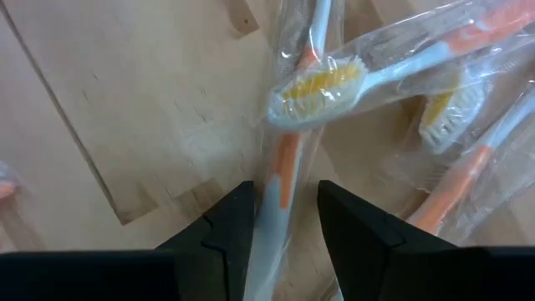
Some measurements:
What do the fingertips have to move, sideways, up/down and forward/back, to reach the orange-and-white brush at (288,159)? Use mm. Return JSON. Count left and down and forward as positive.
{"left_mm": 2, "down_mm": -17, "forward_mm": -4}
